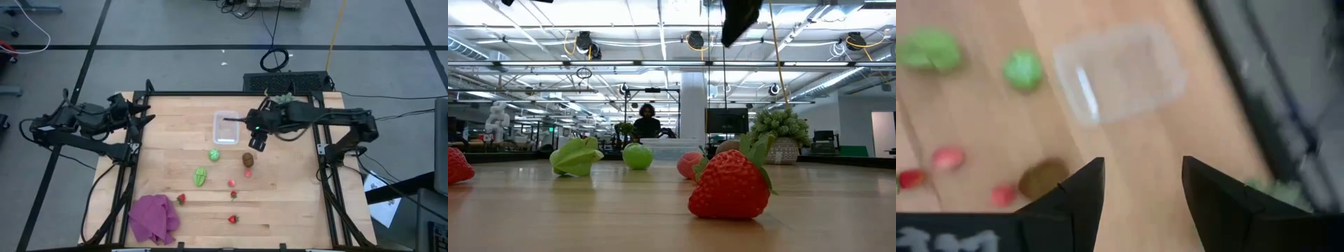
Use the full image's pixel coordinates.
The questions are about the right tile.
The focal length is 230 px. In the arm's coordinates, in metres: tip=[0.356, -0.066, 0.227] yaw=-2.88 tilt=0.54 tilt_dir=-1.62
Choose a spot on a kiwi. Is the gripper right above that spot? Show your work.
Kiwi: at (1042, 177)
Where the gripper would land: (1099, 163)
Gap right in the picture: about -0.074 m
Gap up in the picture: about -0.017 m
Picture right, in the arm's axes = (cos(yaw), sin(yaw)) = (cos(-2.88), sin(-2.88)) = (-0.966, -0.259)
Picture up, in the arm's axes = (-sin(yaw), cos(yaw)) = (0.259, -0.966)
Move = gap right * picture right + gap up * picture up = -0.074 * (-0.966, -0.259) + (-0.017) * (0.259, -0.966) = (0.067, 0.036) m
New position = tip + move = (0.356, -0.066) + (0.067, 0.036) = (0.423, -0.030) m
Length of the move = sqrt(0.067^2 + 0.036^2) = 0.076 m
Lined up (within 0.02 m)? 0.076 >= 0.02, so no
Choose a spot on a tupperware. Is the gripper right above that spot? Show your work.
Tupperware: at (1120, 72)
Where the gripper would land: (1099, 163)
Gap right in the picture: about 0.031 m
Gap up in the picture: about 0.146 m
Picture right, in the arm's axes = (cos(yaw), sin(yaw)) = (cos(-2.88), sin(-2.88)) = (-0.966, -0.259)
Picture up, in the arm's axes = (-sin(yaw), cos(yaw)) = (0.259, -0.966)
Move = gap right * picture right + gap up * picture up = 0.031 * (-0.966, -0.259) + 0.146 * (0.259, -0.966) = (0.008, -0.149) m
New position = tip + move = (0.356, -0.066) + (0.008, -0.149) = (0.364, -0.215) m
Length of the move = sqrt(0.008^2 + (-0.149)^2) = 0.149 m
Lined up (within 0.02 m)? 0.149 >= 0.02, so no
